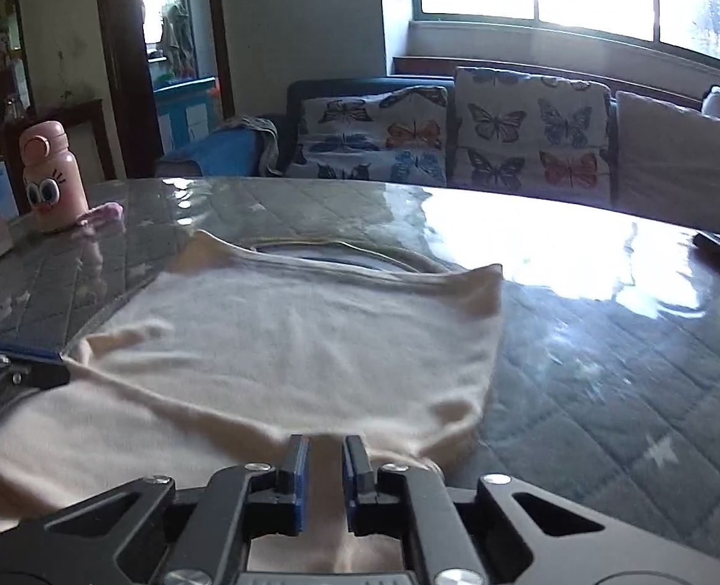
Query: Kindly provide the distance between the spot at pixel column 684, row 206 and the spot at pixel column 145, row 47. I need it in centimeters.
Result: Roughly 298.1 centimeters.
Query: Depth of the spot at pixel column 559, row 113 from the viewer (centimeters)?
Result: Approximately 153.2 centimeters.
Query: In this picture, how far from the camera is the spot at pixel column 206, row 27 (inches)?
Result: 143.6 inches, roughly.
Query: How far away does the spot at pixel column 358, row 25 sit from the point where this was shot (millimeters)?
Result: Roughly 1837 millimeters.
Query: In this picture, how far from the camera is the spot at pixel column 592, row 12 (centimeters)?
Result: The depth is 203.5 centimeters.
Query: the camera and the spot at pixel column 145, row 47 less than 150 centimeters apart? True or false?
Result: false
